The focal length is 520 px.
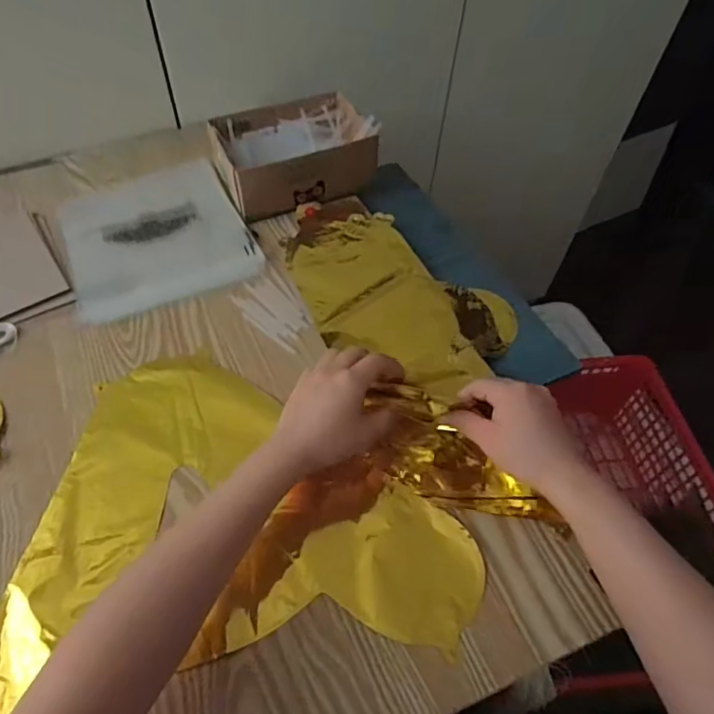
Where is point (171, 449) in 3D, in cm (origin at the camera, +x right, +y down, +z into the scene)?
(-16.9, 8.5, 45.3)

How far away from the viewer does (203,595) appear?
30.4 centimetres

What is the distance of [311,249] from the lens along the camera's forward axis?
0.624 metres

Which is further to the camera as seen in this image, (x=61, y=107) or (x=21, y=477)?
(x=61, y=107)

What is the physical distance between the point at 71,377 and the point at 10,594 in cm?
20.7

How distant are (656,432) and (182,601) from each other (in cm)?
79.9

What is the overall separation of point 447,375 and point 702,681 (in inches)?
11.63

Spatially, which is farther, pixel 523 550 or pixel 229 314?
pixel 229 314

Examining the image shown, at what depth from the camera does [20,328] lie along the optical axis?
1.734 ft

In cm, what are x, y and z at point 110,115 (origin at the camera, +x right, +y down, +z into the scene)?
(-44.2, -42.5, 92.9)

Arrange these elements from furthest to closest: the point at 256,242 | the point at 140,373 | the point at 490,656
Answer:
the point at 256,242, the point at 140,373, the point at 490,656

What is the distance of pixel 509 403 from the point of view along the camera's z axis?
398mm

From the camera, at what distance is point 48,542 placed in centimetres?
39.6

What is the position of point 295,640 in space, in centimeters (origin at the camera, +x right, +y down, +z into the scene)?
(-4.6, 20.9, 36.3)

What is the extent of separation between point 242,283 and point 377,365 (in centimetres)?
24.0

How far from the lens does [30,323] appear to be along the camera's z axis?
0.533 m

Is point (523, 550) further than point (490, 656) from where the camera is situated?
Yes

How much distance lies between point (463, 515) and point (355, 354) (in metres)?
0.161

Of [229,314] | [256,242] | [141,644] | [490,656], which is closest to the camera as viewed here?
[141,644]

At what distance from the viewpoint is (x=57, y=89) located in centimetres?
85.6

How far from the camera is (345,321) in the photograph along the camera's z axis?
56.2 cm

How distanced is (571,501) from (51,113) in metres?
0.964

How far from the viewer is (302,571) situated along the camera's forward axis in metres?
0.397
